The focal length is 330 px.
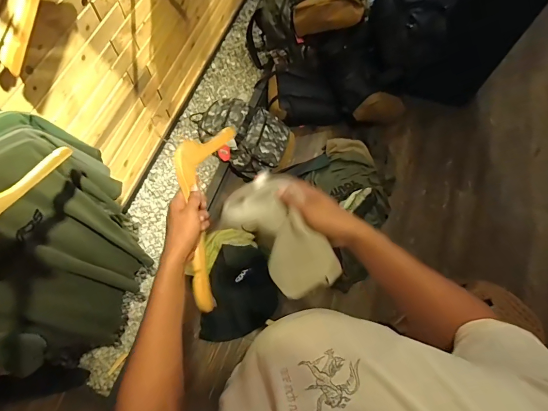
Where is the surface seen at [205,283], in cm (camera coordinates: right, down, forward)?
(-11.8, 13.2, 55.2)

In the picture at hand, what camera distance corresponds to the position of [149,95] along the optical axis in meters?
1.439

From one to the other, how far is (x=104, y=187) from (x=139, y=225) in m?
0.741

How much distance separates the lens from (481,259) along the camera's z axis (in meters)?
1.615

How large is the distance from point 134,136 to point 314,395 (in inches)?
54.36

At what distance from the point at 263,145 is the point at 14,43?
3.281ft

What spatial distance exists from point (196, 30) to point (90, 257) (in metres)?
1.291

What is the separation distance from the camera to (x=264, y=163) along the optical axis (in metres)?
1.568

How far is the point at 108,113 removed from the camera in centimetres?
122.5

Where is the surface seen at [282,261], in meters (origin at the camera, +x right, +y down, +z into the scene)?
(0.012, 0.093, 0.548)

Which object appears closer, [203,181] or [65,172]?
[65,172]

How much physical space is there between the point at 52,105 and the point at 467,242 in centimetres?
182.7

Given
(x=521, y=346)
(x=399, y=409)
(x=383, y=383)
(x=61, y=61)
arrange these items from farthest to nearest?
(x=61, y=61) > (x=521, y=346) > (x=383, y=383) > (x=399, y=409)

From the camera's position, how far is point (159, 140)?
1595 millimetres

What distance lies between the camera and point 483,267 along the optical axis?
5.262 feet

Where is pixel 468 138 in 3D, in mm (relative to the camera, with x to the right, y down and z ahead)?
(1022, -356, 1810)

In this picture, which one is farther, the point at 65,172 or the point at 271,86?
the point at 271,86

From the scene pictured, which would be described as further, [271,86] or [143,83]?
[271,86]

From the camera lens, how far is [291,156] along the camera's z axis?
1783mm

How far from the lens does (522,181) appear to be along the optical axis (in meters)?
1.730

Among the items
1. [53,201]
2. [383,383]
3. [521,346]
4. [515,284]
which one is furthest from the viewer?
[515,284]

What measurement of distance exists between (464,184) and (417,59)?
68.2 centimetres

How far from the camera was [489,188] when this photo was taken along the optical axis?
1.742 metres
